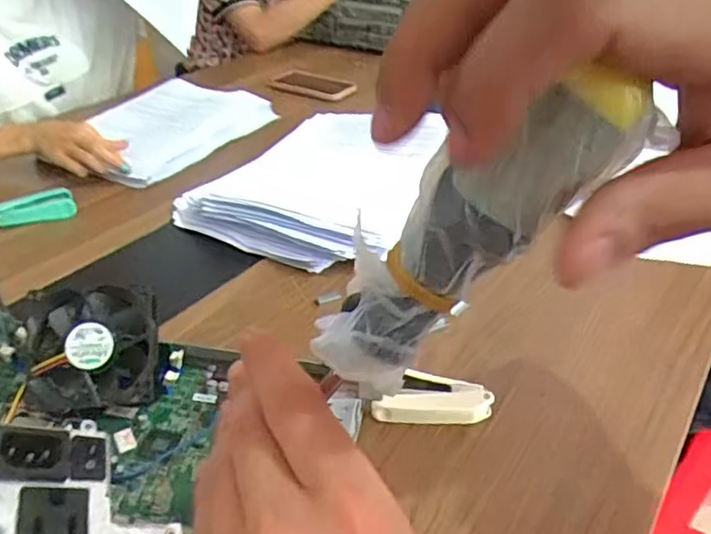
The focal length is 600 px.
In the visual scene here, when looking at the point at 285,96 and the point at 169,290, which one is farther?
the point at 285,96

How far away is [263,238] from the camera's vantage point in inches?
24.75

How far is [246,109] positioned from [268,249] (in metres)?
0.37

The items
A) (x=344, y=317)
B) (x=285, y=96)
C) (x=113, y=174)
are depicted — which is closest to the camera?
(x=344, y=317)

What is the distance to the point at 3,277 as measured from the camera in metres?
0.61

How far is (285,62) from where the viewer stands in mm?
1194

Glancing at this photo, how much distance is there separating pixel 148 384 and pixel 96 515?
201 millimetres

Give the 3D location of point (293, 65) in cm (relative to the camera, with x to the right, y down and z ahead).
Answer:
(-12.3, -40.2, 120.2)

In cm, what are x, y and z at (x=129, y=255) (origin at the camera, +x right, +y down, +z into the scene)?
(-24.9, -1.3, 66.6)

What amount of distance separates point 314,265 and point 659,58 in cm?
49.7

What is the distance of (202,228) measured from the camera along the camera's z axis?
2.175ft

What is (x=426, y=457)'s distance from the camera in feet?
1.44

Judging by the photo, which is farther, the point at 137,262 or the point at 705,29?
the point at 137,262

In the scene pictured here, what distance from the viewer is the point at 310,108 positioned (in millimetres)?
984

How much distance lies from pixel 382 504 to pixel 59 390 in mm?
357

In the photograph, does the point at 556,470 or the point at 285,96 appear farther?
the point at 285,96

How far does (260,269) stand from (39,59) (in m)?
0.53

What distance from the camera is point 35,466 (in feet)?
0.83

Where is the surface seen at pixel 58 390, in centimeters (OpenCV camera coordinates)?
(-21.9, 9.1, 44.5)

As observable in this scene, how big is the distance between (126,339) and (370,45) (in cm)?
84.6

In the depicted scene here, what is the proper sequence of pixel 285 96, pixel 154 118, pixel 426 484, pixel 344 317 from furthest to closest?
1. pixel 285 96
2. pixel 154 118
3. pixel 426 484
4. pixel 344 317

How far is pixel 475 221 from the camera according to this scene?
0.15 meters

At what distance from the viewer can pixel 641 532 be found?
38.6cm
